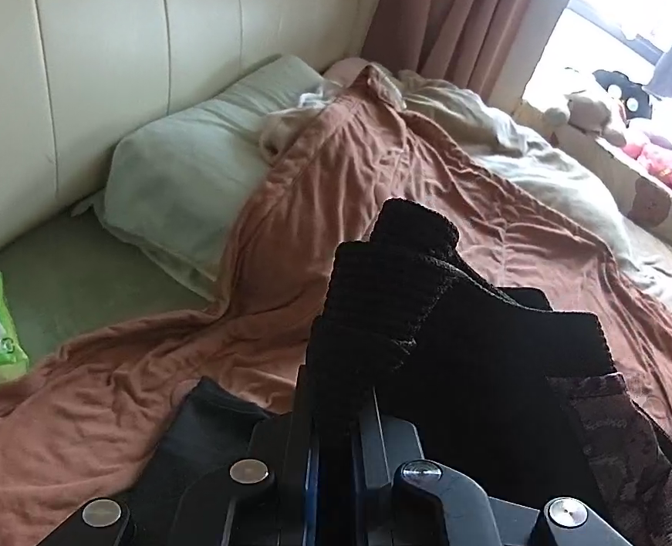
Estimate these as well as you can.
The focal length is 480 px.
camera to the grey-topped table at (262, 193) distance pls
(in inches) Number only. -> not in view
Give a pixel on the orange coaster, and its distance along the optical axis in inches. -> orange coaster not visible
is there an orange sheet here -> yes
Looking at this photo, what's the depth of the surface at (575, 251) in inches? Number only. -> 41
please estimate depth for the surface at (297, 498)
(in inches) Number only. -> 3
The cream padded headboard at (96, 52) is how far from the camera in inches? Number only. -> 17
